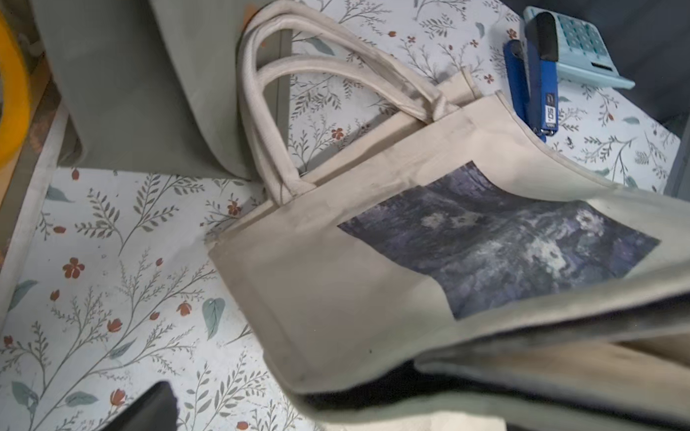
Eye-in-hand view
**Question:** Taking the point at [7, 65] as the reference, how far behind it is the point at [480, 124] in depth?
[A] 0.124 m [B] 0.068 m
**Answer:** [A] 0.124 m

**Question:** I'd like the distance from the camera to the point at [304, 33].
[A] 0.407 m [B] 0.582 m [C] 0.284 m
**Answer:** [A] 0.407 m

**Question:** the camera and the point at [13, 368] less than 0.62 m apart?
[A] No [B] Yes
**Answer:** [B] Yes

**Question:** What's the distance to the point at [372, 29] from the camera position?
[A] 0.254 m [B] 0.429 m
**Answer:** [B] 0.429 m

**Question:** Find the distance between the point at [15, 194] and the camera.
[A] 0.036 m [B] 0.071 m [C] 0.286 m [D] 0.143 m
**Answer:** [C] 0.286 m

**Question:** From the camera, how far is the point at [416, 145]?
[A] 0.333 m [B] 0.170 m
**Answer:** [A] 0.333 m

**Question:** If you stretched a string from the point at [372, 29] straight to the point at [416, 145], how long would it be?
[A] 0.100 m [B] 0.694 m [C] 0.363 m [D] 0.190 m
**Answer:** [D] 0.190 m

